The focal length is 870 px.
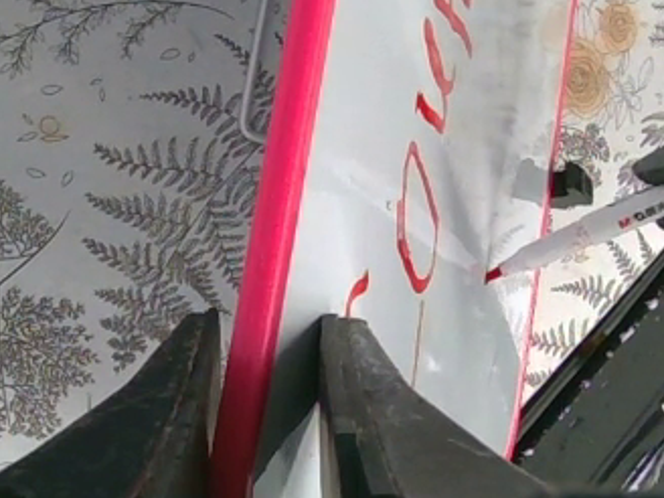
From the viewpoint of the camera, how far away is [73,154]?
336 mm

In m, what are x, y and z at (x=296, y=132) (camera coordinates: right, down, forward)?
(-0.005, -0.017, 0.129)

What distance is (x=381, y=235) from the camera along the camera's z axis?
16.9 centimetres

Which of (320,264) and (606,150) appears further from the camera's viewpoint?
(606,150)

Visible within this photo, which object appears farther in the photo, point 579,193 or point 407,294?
point 579,193

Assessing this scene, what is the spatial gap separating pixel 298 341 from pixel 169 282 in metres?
0.230

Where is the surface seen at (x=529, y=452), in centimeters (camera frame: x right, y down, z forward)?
(9.9, 10.2, 44.4)

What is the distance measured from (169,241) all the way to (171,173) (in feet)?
0.093

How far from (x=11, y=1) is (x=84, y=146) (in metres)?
0.062

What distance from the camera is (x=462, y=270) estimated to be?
253mm

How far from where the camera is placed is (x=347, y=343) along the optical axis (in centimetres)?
12.7

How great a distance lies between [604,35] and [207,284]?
0.861 ft

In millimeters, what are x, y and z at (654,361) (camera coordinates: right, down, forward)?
(177, 61, 487)

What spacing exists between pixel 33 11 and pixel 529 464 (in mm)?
315

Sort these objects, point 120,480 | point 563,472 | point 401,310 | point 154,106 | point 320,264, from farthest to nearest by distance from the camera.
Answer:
point 563,472 > point 154,106 > point 401,310 > point 320,264 > point 120,480

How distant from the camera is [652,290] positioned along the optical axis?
488mm

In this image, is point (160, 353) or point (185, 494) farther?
point (160, 353)

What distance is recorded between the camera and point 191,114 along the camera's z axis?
360mm

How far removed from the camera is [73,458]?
0.271 feet

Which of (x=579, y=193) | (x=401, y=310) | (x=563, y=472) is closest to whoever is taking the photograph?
(x=401, y=310)

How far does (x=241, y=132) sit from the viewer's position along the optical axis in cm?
37.1

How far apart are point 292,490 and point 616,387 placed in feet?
1.224

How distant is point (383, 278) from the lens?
0.571ft
